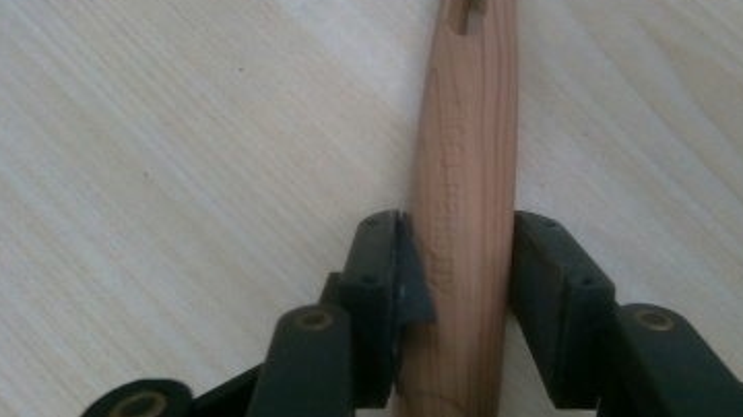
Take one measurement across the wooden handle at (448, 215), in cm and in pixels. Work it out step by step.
Actual size ≈ 2.0 cm
Edges: (410, 212), (513, 221)
Size in pixels = sqrt((513 - 410)^2 + (221 - 212)^2) = 103 px
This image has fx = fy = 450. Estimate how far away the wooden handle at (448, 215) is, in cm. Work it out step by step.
Distance = focal length * actual size / size in pixels = 450 * 2.0 / 103 = 8.7 cm
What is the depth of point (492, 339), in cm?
8.3
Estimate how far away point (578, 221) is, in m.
0.12
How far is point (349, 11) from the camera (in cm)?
12.1
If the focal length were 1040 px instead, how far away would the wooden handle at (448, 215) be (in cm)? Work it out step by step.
Distance = focal length * actual size / size in pixels = 1040 * 2.0 / 103 = 20.2 cm
